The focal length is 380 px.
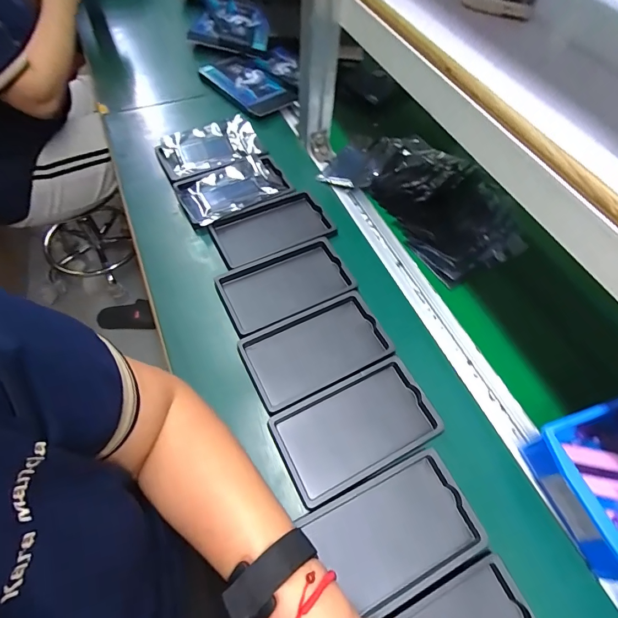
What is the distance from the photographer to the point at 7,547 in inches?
6.75

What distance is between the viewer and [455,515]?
358mm

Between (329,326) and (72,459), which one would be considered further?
(329,326)

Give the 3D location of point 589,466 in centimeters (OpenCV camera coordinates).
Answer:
(27.5, 15.5, 37.2)

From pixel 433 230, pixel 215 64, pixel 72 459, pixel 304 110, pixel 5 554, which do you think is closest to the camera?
pixel 5 554

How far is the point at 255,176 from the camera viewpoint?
0.578 m

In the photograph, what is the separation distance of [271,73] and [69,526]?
73.8 cm

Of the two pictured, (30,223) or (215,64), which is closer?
(215,64)

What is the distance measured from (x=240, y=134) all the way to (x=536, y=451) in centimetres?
59.1

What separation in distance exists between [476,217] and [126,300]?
108.0cm

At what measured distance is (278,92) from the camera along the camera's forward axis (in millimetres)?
678

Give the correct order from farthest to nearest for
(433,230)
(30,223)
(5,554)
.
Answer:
(30,223), (433,230), (5,554)

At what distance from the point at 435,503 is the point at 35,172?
0.957m

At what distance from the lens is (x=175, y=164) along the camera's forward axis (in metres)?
0.592

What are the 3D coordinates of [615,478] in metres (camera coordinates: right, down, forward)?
(0.294, 0.163, 0.363)

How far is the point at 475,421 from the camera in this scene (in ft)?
2.185

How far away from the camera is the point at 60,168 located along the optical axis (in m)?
0.867

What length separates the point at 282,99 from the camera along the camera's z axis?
663 mm

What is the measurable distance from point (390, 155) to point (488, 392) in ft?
1.247

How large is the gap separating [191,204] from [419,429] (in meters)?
0.419

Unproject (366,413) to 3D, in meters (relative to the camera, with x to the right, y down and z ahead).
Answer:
(0.060, 0.111, 0.400)

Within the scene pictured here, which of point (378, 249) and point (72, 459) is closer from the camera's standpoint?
point (72, 459)

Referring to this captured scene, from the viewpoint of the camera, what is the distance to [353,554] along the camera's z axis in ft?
1.173
